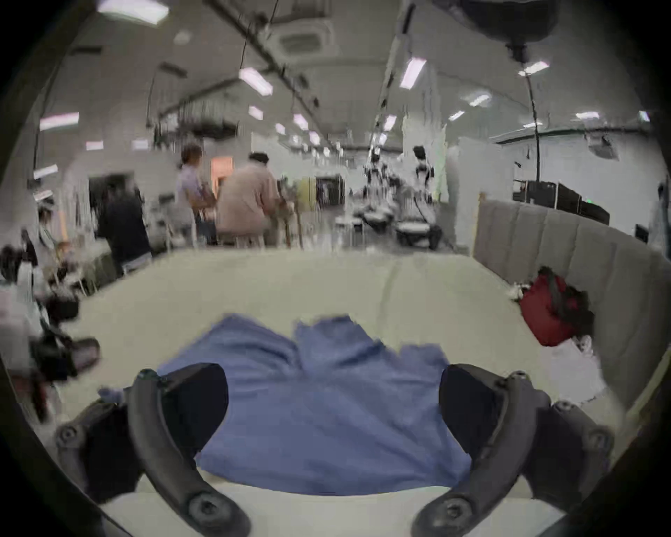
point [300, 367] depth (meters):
0.36
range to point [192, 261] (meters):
0.94
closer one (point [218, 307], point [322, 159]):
point [218, 307]
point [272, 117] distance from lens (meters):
5.86
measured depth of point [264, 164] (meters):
1.50
